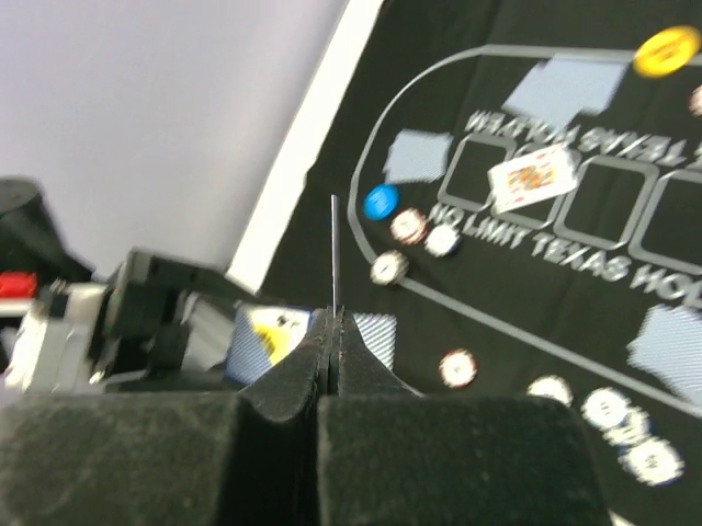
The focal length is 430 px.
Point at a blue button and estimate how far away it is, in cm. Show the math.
Position in the image: (384, 197)
Endpoints: (367, 216), (395, 189)
Span in pixels = sqrt((395 - 367)^2 + (216 - 189)^2) = 39 px
Actual span ≈ 5.7 cm
Depth = focal length * actual span / span in pixels = 430 * 5.7 / 39 = 62.8 cm
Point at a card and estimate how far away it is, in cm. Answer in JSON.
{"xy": [540, 175], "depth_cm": 51.6}
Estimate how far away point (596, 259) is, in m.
0.463
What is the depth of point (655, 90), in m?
0.466
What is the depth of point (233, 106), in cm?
73.6
